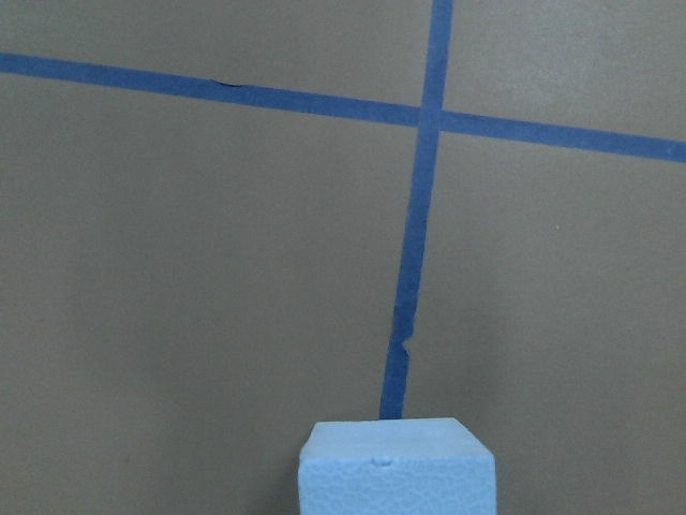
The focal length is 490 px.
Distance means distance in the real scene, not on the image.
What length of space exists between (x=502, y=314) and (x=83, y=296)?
0.604 feet

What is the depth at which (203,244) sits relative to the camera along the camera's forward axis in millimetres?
221

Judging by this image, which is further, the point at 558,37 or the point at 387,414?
the point at 558,37

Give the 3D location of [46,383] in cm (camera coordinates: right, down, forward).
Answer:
(-12.9, 5.5, 21.4)

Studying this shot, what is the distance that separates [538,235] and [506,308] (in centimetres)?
3.6

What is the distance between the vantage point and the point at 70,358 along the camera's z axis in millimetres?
215

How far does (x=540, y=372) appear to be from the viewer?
210mm

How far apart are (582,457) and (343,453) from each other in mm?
119

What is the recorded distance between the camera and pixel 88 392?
21.3 centimetres

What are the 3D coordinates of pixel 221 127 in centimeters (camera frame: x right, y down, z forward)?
(-5.6, -5.9, 22.8)

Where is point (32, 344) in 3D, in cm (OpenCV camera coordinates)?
(-13.6, 3.9, 21.6)

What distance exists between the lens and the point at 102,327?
0.711 feet

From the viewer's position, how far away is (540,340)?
0.212 m

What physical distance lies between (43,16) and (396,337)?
0.747 ft

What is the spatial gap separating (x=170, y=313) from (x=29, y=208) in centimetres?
8.3

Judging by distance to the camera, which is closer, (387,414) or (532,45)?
(387,414)

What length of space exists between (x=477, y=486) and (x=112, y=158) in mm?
202

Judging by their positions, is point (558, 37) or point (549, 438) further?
point (558, 37)

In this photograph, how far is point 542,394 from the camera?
0.686 feet

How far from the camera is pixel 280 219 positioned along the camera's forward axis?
22.2 centimetres

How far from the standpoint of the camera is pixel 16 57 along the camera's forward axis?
236 mm
